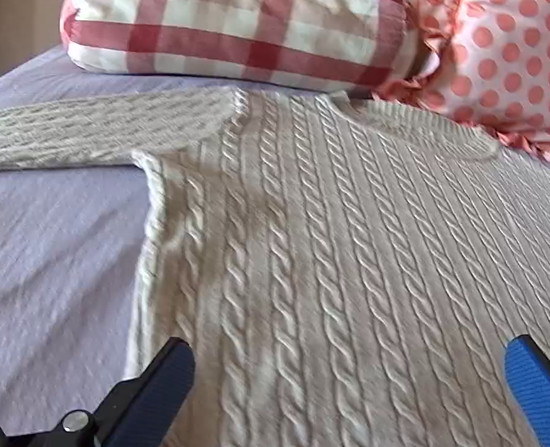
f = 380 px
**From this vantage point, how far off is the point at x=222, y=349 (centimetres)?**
About 16.2cm from the camera.

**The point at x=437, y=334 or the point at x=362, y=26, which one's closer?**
The point at x=437, y=334 is nearer the lens.

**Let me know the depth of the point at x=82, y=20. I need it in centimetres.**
It's 33.6cm away.

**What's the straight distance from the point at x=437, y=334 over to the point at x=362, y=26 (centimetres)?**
Roughly 33.5cm.

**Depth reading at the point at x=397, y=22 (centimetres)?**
36.8cm from the camera.

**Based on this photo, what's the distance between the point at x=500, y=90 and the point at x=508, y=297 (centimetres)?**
Best guess: 31.6cm.

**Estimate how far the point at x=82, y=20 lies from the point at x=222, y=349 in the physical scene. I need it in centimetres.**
Estimated: 38.6cm.

